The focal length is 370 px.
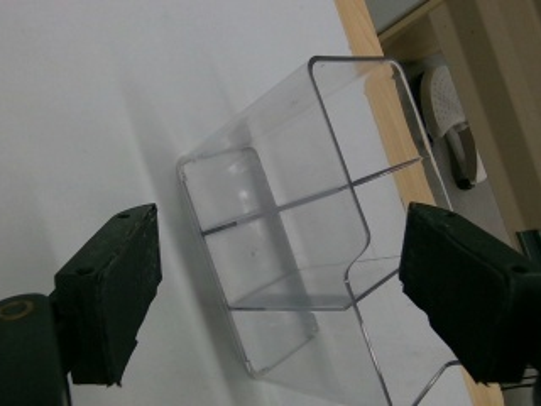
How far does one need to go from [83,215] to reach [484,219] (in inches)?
81.58

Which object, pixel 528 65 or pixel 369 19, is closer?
pixel 369 19

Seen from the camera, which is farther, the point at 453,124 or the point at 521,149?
the point at 453,124

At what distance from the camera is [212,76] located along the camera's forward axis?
22.4cm

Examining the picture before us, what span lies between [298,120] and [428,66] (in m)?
1.939

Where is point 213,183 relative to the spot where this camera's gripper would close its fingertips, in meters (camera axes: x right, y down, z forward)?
(-0.031, -0.016, 0.069)

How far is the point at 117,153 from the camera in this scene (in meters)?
0.176

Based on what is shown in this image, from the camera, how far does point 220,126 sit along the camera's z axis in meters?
0.220

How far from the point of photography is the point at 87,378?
68mm

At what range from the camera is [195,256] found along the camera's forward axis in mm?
190

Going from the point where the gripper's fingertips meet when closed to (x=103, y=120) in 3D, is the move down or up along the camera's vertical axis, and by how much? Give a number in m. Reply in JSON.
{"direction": "up", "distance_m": 0.047}

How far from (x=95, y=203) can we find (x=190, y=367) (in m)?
0.090

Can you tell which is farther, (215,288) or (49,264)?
(215,288)

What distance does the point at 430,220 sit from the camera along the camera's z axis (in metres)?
0.091

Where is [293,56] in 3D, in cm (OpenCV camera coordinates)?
(1.7, -11.0, 27.7)

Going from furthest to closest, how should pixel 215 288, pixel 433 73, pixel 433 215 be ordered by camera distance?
1. pixel 433 73
2. pixel 215 288
3. pixel 433 215

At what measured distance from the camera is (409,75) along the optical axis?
1.746m

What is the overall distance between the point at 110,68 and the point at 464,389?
1.189ft

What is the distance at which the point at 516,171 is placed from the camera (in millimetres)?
1181

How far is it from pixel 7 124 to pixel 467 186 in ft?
6.401

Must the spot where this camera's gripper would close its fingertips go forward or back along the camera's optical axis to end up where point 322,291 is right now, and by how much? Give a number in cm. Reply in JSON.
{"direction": "forward", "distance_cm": 3.1}

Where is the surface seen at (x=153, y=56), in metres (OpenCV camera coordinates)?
(-0.066, -0.081, 0.201)

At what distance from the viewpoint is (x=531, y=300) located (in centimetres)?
6.7

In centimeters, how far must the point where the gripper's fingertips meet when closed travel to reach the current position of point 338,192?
2.7

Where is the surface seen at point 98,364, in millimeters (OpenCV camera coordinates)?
(-32, 30, 67)

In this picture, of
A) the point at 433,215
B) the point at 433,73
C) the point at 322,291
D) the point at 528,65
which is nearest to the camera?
the point at 433,215

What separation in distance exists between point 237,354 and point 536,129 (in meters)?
1.257
